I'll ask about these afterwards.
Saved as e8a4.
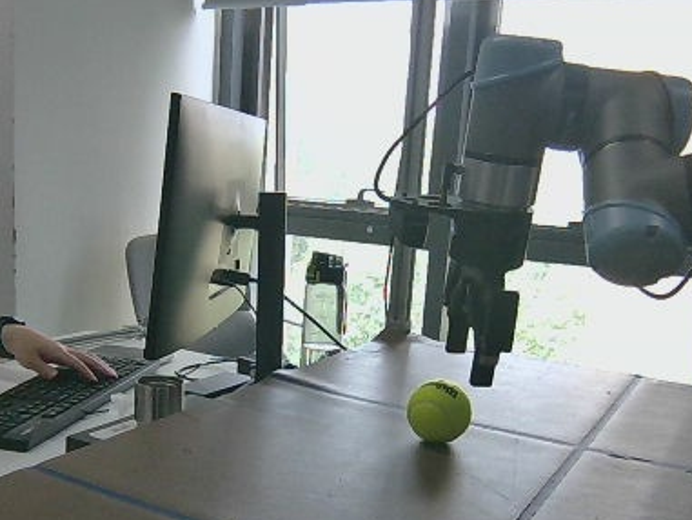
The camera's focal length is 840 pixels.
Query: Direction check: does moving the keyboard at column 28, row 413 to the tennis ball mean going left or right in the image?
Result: right
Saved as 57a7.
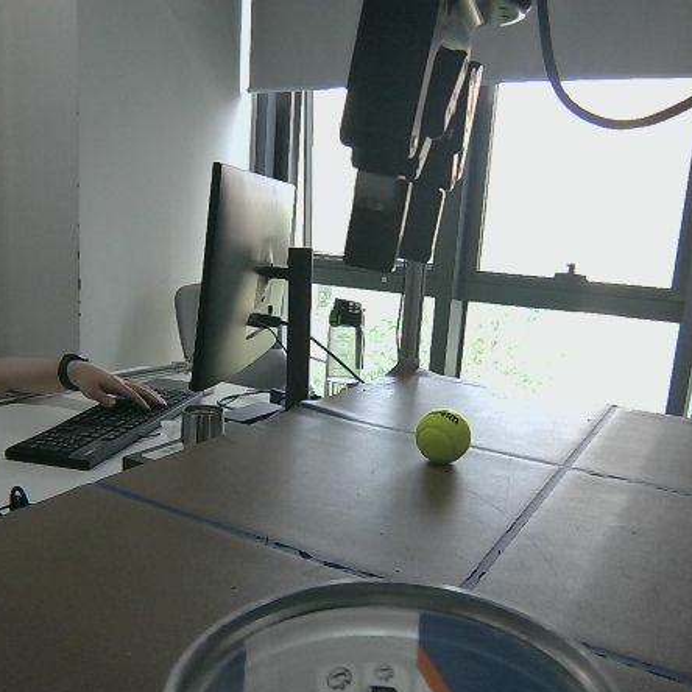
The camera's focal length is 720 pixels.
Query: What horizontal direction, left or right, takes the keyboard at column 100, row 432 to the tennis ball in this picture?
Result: right
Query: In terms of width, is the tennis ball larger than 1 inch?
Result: yes
